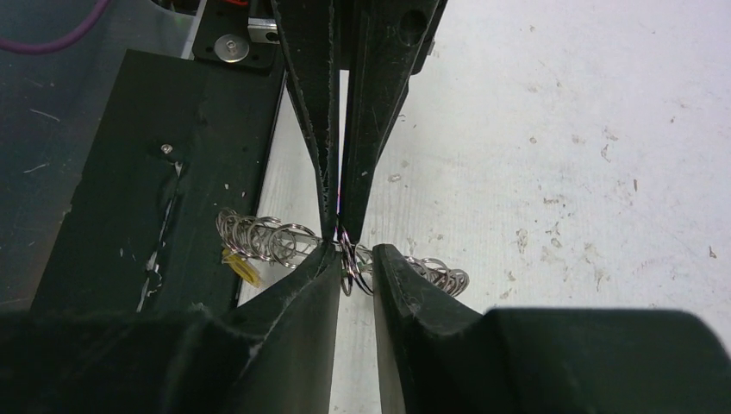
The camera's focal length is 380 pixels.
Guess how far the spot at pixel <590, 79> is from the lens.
39.1 centimeters
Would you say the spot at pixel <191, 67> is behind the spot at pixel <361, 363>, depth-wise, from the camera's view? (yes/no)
yes
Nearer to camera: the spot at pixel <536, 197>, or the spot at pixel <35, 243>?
the spot at pixel <35, 243>
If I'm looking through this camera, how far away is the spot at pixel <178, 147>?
30.4 centimeters
